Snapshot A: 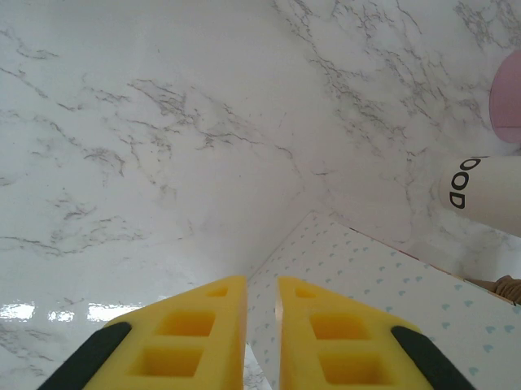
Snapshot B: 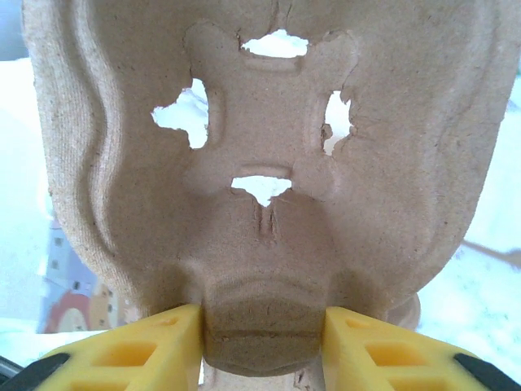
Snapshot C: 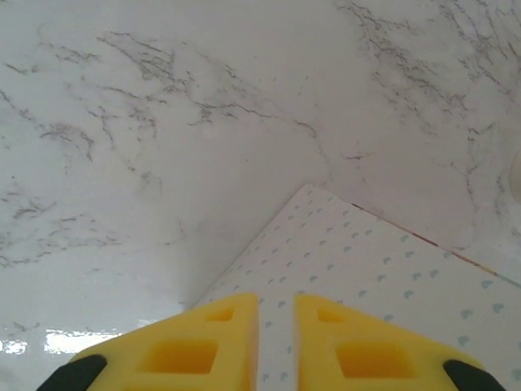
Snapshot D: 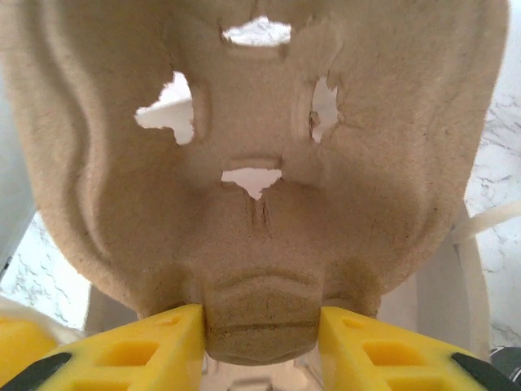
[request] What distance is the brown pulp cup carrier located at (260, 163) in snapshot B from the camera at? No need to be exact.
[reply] I'd say 11 cm.
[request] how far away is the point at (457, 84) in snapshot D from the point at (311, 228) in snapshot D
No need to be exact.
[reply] They're about 5 cm apart.
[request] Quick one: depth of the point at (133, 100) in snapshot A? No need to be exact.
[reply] It's 21 cm away.
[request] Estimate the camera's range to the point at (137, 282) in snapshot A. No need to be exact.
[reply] 23 cm.
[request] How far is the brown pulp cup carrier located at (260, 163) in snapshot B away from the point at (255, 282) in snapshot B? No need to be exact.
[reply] It's about 4 cm.
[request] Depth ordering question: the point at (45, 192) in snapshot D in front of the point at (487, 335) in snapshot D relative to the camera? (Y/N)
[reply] Y
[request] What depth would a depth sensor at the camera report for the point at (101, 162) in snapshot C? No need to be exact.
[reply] 22 cm from the camera.
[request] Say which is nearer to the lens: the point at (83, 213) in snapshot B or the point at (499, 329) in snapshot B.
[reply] I'd say the point at (83, 213) in snapshot B.
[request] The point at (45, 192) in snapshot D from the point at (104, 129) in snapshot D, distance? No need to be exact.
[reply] That's roughly 2 cm.
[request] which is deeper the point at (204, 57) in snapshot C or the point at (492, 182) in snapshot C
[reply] The point at (492, 182) in snapshot C is deeper.
